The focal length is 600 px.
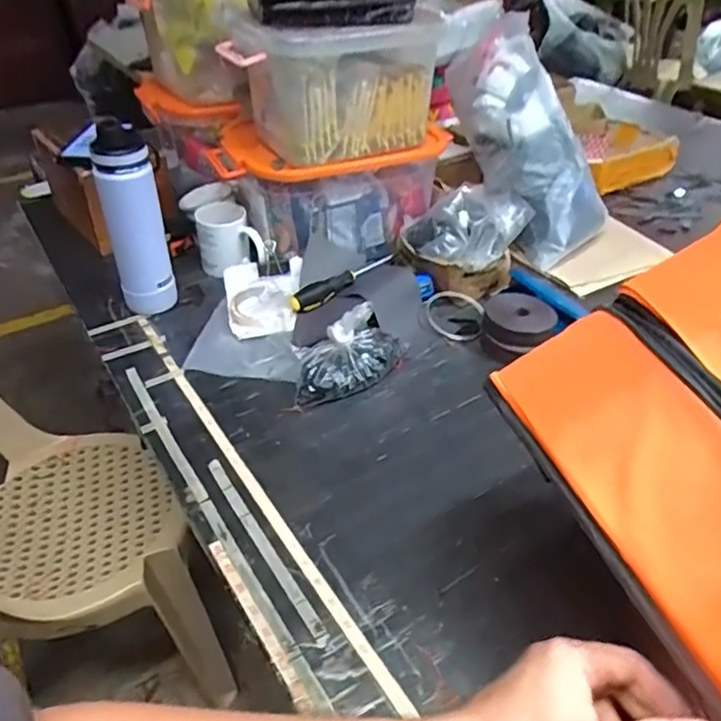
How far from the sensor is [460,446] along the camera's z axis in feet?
2.329

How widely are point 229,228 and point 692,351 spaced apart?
693mm

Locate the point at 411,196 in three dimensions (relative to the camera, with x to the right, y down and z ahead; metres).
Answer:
(0.082, -0.268, 0.983)

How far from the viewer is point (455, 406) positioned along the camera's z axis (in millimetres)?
758

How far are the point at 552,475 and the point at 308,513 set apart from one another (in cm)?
30.4

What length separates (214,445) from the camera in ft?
2.236

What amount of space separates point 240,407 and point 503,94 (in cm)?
64.6

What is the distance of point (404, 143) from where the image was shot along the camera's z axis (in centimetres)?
90.2

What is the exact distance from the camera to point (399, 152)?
0.911 meters

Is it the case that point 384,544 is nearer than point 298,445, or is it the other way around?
point 384,544

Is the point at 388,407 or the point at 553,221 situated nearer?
the point at 388,407

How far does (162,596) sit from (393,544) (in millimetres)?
575

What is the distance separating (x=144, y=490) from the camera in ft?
3.581

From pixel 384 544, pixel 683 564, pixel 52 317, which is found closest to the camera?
pixel 683 564

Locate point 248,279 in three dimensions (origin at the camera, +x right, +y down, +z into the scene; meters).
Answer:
(-0.162, -0.119, 0.877)

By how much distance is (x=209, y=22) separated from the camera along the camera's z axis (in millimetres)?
903

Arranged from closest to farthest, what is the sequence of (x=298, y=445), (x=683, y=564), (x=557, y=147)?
(x=683, y=564), (x=298, y=445), (x=557, y=147)

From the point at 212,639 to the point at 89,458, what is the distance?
15.67 inches

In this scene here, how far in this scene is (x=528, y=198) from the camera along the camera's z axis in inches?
37.64

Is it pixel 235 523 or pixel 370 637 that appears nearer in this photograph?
pixel 370 637

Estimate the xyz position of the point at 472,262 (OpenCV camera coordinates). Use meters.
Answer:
(0.163, -0.142, 0.877)

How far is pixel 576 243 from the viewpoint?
96.7 cm

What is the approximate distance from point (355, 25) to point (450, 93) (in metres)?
0.409
